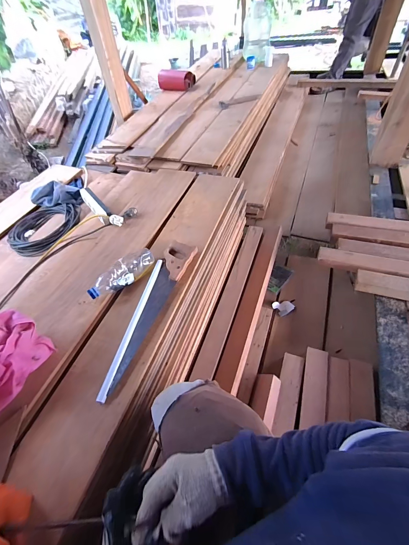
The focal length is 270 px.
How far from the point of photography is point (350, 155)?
172.7 cm

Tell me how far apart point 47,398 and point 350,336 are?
1.003 m

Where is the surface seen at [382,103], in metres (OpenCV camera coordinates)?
(1.410, -1.344, 2.116)

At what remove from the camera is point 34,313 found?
791 mm

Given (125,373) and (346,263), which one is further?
(346,263)

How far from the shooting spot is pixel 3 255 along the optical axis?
1.071 m

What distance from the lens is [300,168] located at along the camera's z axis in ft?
5.879

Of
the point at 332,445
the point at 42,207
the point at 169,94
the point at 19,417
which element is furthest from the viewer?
the point at 169,94

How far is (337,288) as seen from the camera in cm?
112.9

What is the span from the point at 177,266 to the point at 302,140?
5.868 feet

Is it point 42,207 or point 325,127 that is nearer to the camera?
point 42,207

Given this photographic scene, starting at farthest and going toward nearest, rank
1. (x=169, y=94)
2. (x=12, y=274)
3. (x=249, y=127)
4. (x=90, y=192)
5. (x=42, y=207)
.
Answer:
(x=169, y=94), (x=249, y=127), (x=42, y=207), (x=90, y=192), (x=12, y=274)

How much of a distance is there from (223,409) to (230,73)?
9.082 ft

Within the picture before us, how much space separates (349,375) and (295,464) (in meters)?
0.594

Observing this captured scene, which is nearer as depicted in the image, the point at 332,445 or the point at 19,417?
the point at 332,445

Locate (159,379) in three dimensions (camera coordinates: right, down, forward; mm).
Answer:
(-118, 285, 707)

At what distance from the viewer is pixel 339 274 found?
1189 mm

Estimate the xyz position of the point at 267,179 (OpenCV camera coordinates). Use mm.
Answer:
(355, -530, 1511)

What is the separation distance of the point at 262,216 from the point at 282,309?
60.8cm

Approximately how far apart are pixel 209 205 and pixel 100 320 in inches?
23.53

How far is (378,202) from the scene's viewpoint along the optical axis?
1.309 m

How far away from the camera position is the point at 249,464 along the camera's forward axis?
0.391m

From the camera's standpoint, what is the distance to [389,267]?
1026 millimetres
